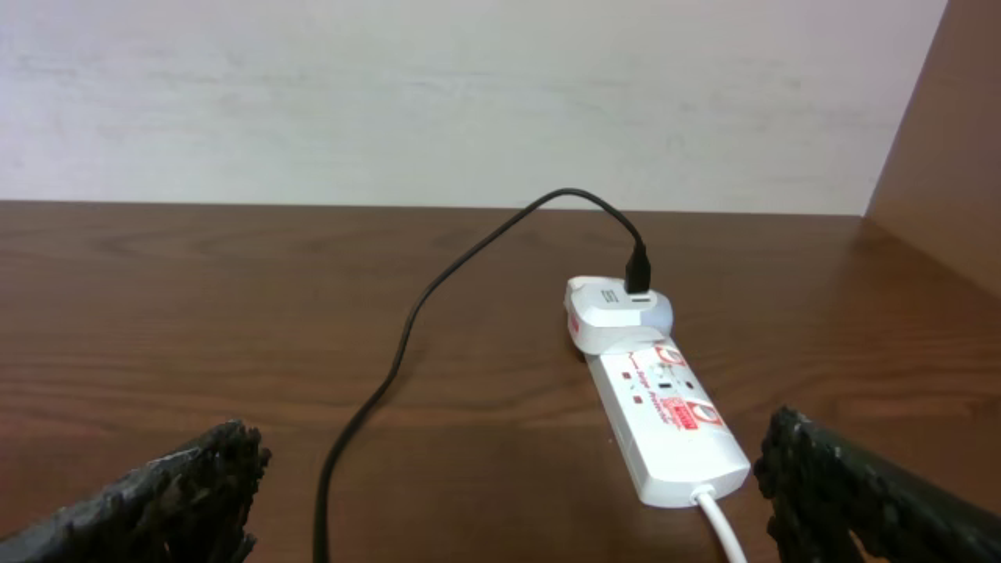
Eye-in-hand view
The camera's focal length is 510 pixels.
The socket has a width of 6.5 centimeters.
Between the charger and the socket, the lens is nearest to the socket.
